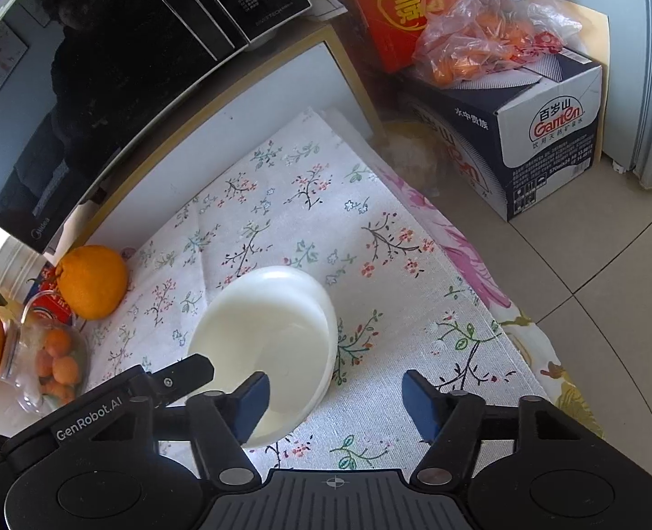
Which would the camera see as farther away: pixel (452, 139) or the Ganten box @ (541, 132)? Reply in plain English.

Between pixel (452, 139) and the Ganten box @ (541, 132), the object deeper in the scene is pixel (452, 139).

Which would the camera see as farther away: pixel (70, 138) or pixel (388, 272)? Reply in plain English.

Between pixel (70, 138) and pixel (388, 272), the object deeper in the scene is pixel (70, 138).

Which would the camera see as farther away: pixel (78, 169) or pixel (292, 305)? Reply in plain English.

Between pixel (78, 169) and pixel (292, 305), the object deeper in the scene is pixel (78, 169).

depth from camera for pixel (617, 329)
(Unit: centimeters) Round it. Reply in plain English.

Measured from the camera, pixel (617, 329) is 36 cm away.

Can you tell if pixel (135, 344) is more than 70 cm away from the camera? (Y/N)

N

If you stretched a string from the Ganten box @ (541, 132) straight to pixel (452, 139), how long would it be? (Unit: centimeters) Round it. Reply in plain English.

The direct distance between the Ganten box @ (541, 132) and pixel (452, 139) works out to 16 cm.

